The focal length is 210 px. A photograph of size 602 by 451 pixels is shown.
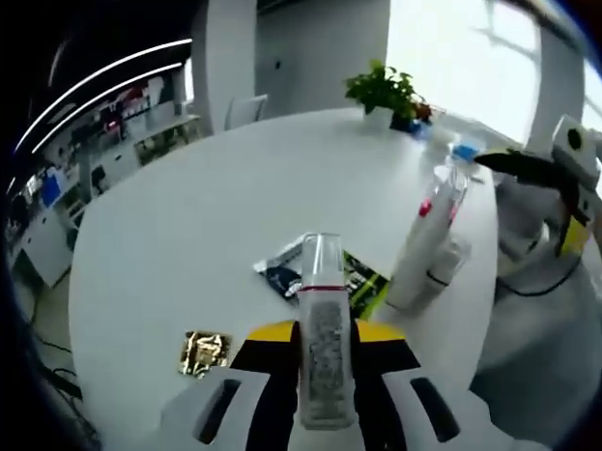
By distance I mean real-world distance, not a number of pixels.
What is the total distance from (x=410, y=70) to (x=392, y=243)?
224.1 centimetres

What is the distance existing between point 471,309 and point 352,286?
0.190 metres

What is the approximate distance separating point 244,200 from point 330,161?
0.277 metres

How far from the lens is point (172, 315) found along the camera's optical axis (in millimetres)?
223

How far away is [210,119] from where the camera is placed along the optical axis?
2.111 meters

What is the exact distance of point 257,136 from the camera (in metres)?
0.789

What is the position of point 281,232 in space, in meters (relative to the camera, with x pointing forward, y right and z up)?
(0.341, -0.032, -0.011)

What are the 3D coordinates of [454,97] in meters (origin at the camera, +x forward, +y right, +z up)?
(1.308, 1.495, 1.328)

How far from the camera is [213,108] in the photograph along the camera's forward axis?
203.7cm

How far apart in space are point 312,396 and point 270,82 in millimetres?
3398

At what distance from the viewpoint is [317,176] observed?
0.489 metres

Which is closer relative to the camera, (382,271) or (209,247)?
(382,271)

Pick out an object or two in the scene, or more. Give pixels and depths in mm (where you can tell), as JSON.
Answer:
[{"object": "table", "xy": [183, 238], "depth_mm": 340}, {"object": "clear-capped bottle", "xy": [325, 329]}]

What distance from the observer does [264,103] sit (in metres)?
1.222

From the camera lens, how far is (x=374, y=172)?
508mm

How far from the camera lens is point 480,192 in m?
0.454

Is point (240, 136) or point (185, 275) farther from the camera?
point (240, 136)

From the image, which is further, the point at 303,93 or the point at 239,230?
the point at 303,93
